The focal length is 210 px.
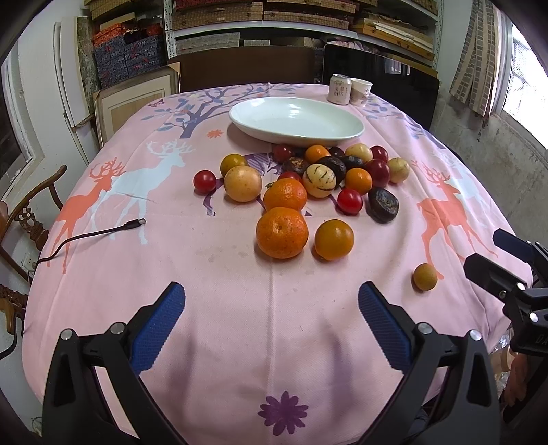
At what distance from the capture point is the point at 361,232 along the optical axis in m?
0.223

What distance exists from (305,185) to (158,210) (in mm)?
185

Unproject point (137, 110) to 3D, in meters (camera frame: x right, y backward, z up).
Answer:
(-0.835, -0.979, 0.723)

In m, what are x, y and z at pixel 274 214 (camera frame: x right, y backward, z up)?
(0.003, -0.184, 0.010)

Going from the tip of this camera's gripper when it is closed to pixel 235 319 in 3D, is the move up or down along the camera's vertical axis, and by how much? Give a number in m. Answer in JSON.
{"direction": "down", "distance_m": 0.043}

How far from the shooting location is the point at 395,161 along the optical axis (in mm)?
266

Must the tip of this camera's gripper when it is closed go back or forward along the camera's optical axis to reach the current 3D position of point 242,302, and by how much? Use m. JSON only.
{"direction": "forward", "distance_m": 0.040}

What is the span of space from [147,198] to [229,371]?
234 mm

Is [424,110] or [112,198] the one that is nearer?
[112,198]

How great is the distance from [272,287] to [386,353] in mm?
121

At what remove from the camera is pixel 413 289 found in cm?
17.2

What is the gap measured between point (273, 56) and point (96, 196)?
122.8cm

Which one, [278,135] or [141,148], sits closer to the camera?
[278,135]

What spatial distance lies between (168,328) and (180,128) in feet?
1.422

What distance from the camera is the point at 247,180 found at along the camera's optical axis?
0.230m

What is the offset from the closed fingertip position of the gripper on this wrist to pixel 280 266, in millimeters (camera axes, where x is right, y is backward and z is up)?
(10, -64, -3)

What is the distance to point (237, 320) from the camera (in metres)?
0.159

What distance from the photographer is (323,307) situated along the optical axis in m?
0.168

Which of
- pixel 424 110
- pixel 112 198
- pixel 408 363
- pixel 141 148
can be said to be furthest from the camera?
pixel 424 110

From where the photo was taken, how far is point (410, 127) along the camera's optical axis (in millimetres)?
446

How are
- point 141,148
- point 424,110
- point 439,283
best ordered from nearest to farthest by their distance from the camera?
point 439,283, point 141,148, point 424,110

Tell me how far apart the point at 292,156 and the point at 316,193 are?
0.081 metres

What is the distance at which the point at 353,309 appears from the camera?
16.4cm

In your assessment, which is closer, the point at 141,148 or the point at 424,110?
the point at 141,148

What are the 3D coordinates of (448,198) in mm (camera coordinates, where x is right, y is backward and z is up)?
(318, -275, 49)

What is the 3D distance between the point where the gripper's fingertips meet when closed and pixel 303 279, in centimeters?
6.5

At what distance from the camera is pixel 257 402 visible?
0.113 meters
